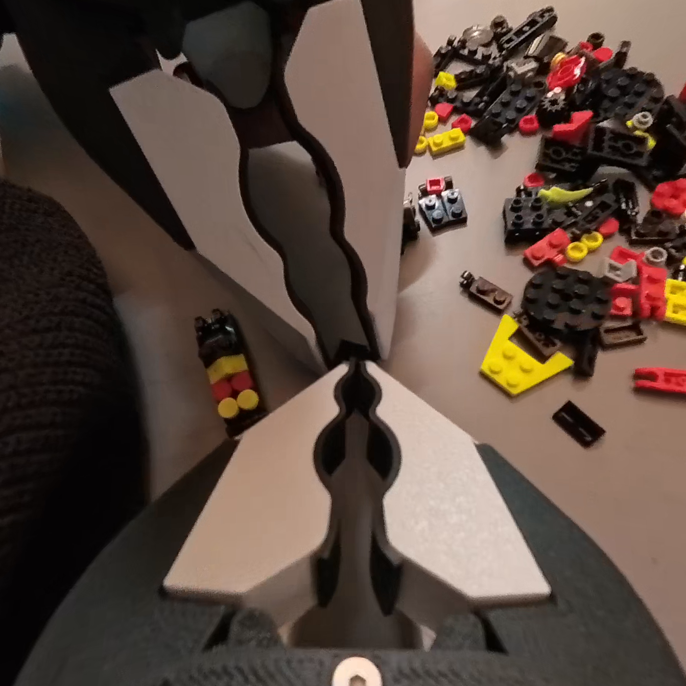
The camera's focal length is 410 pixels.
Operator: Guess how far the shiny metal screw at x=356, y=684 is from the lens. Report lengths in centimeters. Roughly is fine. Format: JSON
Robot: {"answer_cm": 5}
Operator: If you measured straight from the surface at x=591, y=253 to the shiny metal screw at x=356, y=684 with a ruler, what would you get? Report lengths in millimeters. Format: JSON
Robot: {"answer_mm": 178}
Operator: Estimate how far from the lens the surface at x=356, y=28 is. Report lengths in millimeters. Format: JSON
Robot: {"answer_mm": 117}
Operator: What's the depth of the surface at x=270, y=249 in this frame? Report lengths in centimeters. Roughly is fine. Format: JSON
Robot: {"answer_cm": 13}
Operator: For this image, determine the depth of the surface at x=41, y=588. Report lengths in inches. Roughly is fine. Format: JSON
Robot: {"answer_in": 4}
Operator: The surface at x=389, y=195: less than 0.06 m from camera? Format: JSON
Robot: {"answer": false}
